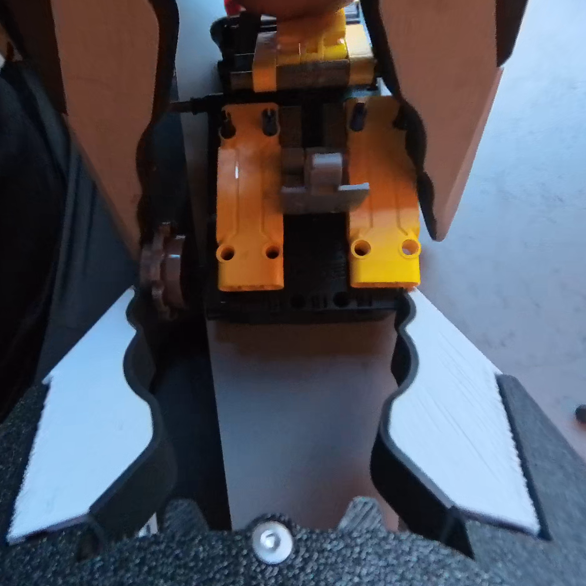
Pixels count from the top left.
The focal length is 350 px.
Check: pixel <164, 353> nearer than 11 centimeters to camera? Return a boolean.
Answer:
false
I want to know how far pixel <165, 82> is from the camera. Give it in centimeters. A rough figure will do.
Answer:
10 centimeters
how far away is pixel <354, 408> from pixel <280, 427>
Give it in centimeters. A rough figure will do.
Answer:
3 centimeters
